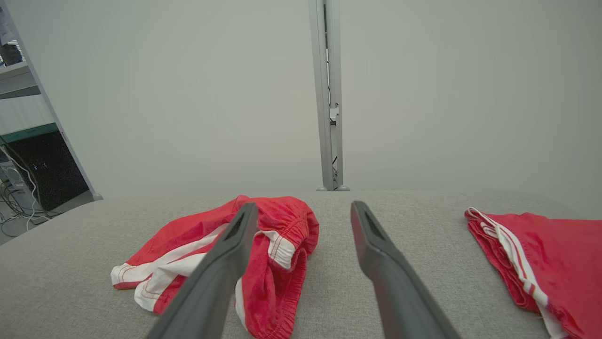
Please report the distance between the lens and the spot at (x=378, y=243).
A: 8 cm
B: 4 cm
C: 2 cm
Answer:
A
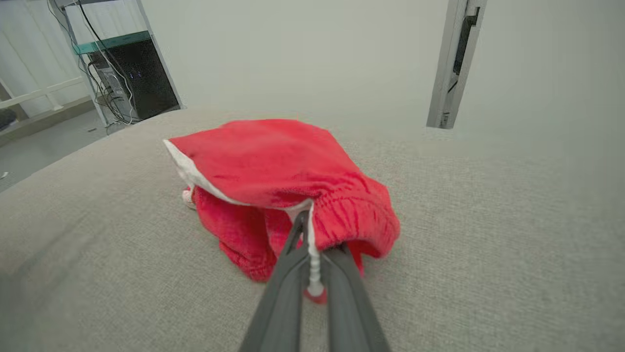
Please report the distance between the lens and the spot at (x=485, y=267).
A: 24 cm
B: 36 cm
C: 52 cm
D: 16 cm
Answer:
D
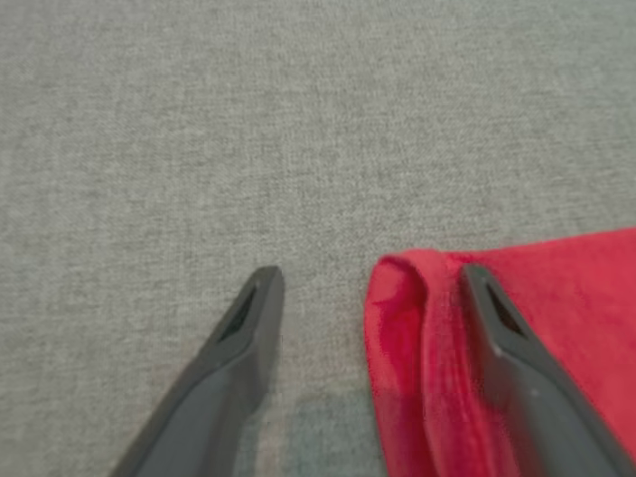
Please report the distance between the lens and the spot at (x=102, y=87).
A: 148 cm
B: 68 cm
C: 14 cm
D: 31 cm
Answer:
C
